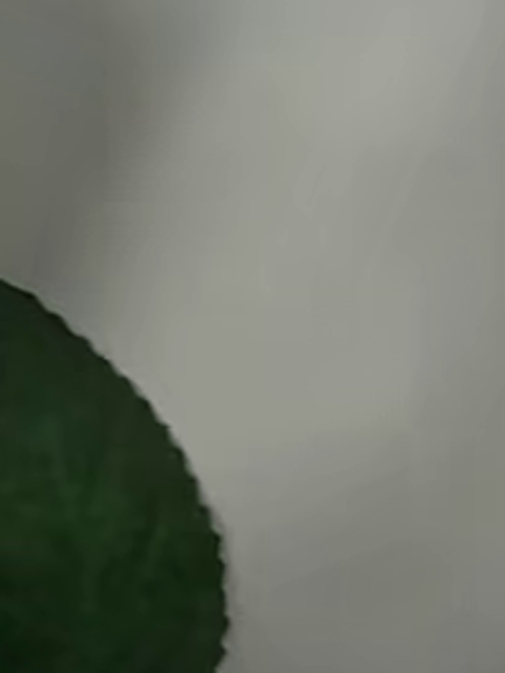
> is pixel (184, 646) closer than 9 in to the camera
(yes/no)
Yes.
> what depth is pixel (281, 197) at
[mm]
Approximately 98 mm.
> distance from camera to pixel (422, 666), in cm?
Maybe 11.6 cm.
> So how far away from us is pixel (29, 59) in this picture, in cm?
9.2 cm.
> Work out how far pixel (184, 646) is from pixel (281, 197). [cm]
It's about 5.0 cm.
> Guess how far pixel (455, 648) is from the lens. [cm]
Roughly 11.6 cm from the viewpoint.
